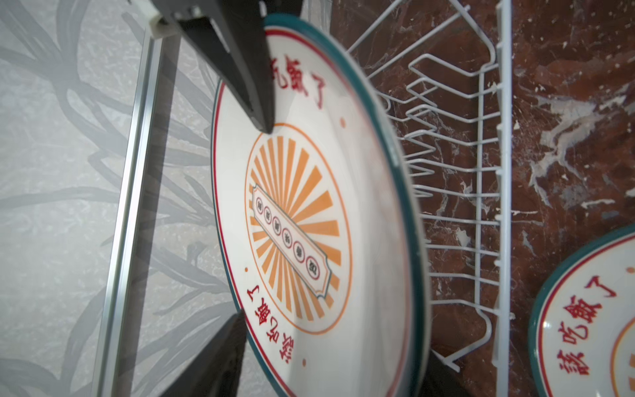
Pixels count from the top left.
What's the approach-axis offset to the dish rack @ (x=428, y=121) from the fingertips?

25.7 cm.

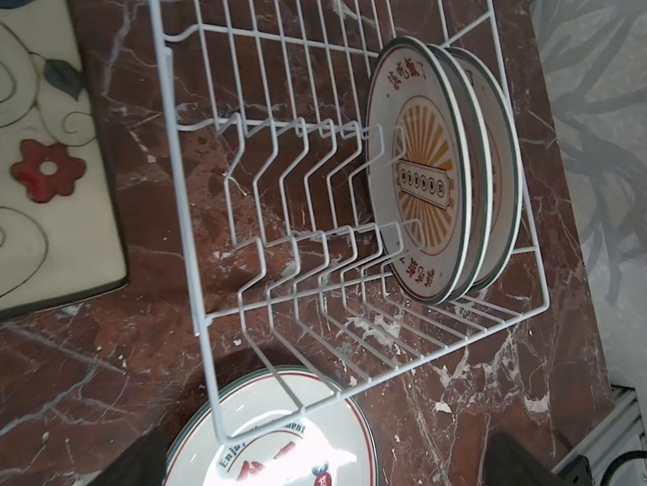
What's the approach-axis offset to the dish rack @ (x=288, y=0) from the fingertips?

39.0 cm.

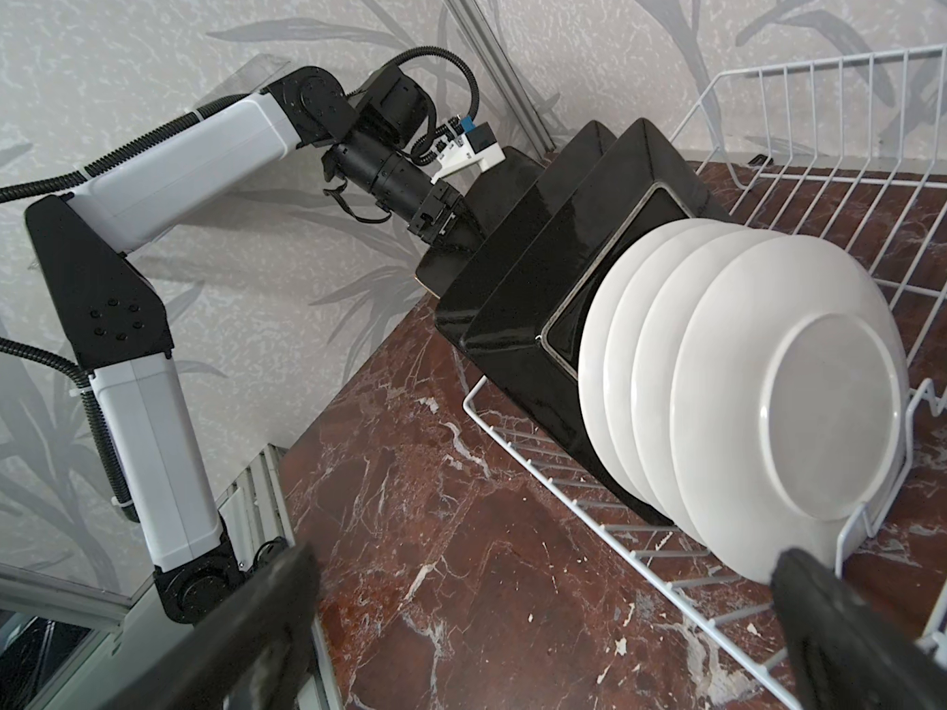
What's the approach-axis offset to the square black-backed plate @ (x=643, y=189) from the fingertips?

26.7 cm.

